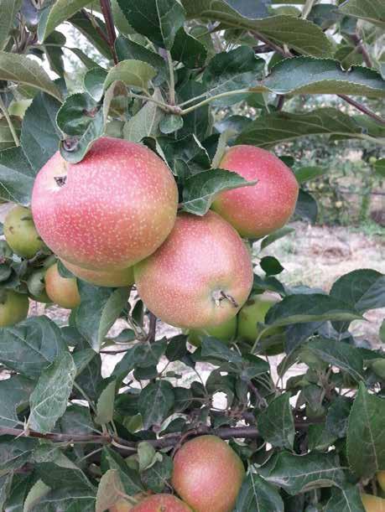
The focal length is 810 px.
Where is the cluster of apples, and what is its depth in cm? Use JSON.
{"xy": [153, 233], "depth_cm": 48.0}
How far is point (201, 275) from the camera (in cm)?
49.5
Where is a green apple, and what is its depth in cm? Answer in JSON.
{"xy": [257, 318], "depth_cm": 70.9}
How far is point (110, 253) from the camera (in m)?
0.477
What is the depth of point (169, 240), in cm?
50.2
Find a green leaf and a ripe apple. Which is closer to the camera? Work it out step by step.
Green leaf: at (309, 310), depth ≈ 61.0 cm
Ripe apple: at (106, 205), depth ≈ 46.7 cm
Compare the depths: 46.7 < 61.0
Answer: ripe apple
